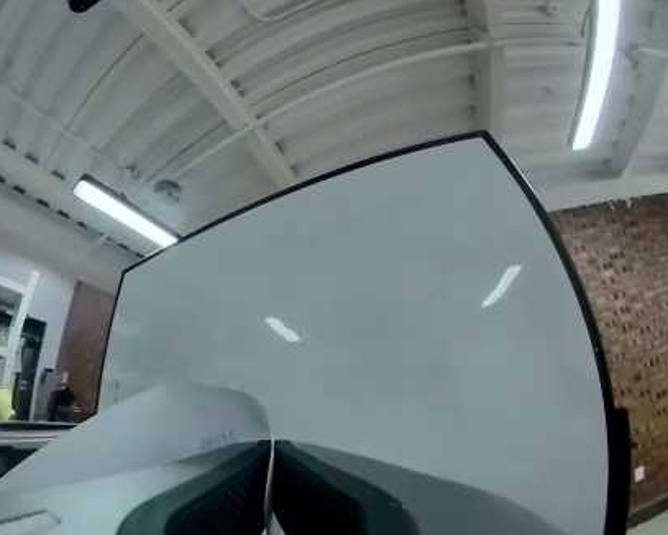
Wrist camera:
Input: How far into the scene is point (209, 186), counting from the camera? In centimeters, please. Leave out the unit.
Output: 188.1
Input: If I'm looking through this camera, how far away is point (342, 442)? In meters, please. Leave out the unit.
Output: 0.302
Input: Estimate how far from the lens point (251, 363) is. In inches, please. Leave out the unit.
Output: 15.9
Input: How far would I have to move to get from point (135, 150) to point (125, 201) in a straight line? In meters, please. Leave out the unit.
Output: 0.441
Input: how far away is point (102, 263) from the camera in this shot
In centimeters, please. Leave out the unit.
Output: 185.8
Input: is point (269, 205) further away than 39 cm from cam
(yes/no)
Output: yes
